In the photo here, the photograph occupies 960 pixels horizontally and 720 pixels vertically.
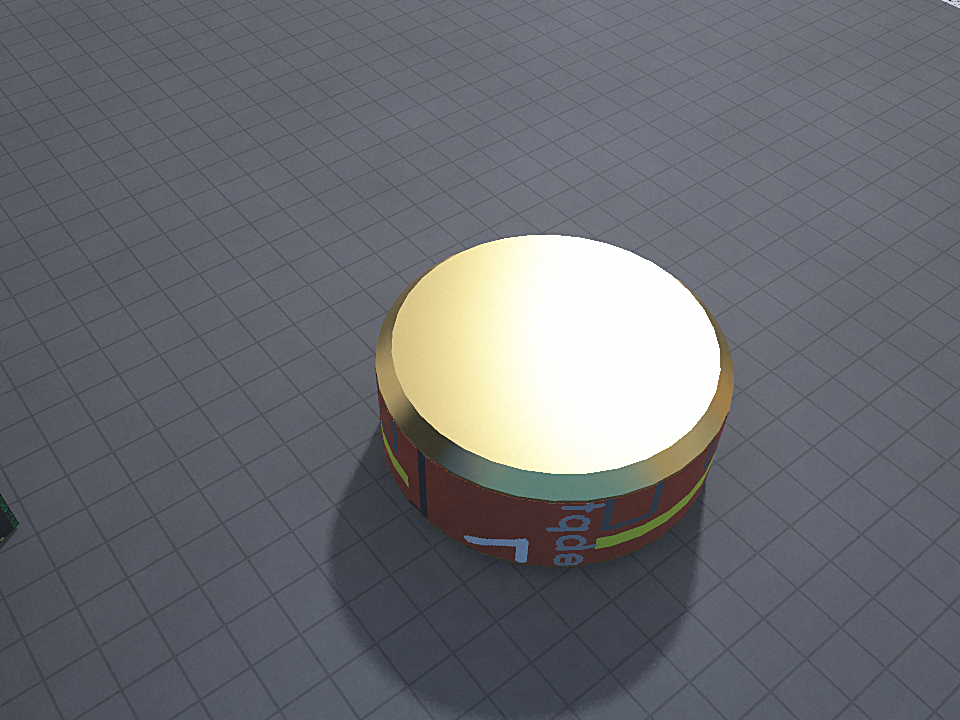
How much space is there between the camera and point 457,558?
0.220 m

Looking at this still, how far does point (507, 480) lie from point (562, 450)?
13 mm

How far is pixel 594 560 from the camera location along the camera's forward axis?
0.214 m

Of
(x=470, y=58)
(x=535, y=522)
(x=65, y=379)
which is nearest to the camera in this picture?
(x=535, y=522)

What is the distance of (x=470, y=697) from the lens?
0.197 metres

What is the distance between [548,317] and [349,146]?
14.0cm

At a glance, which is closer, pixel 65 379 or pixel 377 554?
pixel 377 554

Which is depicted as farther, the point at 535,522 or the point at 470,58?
the point at 470,58

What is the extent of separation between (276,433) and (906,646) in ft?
0.520

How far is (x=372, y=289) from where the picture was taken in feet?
0.925

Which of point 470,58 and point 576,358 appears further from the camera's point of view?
point 470,58

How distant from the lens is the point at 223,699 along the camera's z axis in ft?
0.644

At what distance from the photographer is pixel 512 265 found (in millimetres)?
238

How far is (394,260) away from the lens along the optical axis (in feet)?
0.955

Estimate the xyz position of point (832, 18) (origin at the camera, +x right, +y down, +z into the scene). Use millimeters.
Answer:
(152, -147, 402)

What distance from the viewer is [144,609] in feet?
0.688

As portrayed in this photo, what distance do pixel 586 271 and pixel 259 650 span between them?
0.389ft

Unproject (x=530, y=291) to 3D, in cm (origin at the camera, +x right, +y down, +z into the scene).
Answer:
(1.3, -1.7, 23.1)

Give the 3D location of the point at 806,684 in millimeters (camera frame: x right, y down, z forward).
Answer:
(70, 70, 201)

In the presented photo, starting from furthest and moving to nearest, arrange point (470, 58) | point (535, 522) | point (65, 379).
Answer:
point (470, 58) > point (65, 379) > point (535, 522)

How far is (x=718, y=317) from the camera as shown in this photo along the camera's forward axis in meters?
0.276

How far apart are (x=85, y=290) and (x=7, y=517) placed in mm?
84
